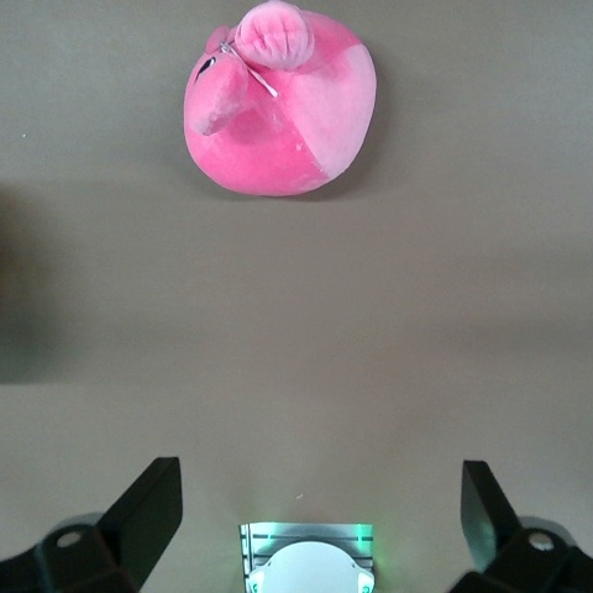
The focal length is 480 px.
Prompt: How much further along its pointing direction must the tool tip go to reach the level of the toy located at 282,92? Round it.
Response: 23 centimeters

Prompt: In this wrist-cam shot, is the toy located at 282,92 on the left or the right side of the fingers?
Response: left

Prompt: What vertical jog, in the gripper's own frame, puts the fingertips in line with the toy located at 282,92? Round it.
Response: up 19 centimeters

